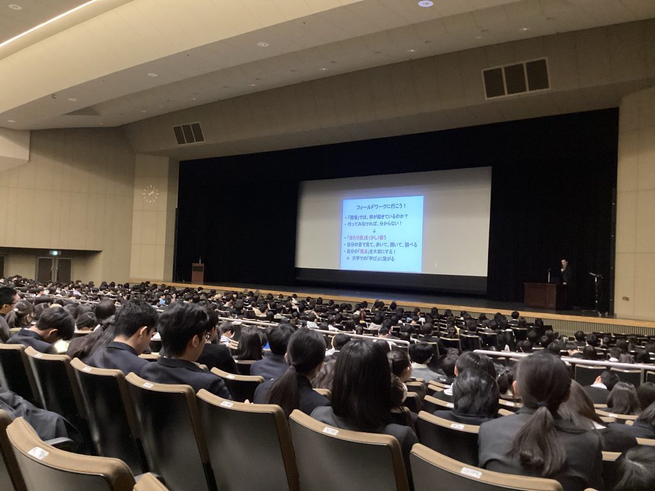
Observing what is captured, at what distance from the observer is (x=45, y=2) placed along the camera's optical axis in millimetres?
10352

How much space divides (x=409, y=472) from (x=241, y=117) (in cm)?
1627

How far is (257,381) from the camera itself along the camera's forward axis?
3.19 metres

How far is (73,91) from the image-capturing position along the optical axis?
13.9 m

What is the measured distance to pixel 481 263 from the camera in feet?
54.7

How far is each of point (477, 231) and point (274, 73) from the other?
747cm

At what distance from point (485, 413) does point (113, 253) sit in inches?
813

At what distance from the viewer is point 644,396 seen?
3328 mm

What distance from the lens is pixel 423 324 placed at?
8.69 m

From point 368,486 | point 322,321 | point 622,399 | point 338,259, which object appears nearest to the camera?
point 368,486

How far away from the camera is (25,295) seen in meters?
10.2

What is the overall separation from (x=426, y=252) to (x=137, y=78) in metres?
9.53

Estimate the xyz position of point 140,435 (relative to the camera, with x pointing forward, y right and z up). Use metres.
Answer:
(2.56, -0.84, -0.85)

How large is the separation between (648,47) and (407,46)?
465cm

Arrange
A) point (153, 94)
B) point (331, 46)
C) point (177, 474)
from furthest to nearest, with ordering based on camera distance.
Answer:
1. point (153, 94)
2. point (331, 46)
3. point (177, 474)

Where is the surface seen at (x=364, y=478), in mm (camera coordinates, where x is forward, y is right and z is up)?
(1743, 114, -711)

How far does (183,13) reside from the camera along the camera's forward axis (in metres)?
10.5

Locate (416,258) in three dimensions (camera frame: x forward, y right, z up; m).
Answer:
(17.66, 2.76, -0.40)

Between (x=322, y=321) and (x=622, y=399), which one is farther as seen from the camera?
(x=322, y=321)

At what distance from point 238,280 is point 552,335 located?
55.2ft

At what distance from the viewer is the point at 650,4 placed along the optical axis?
9.60 m

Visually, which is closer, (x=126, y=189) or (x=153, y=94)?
(x=153, y=94)
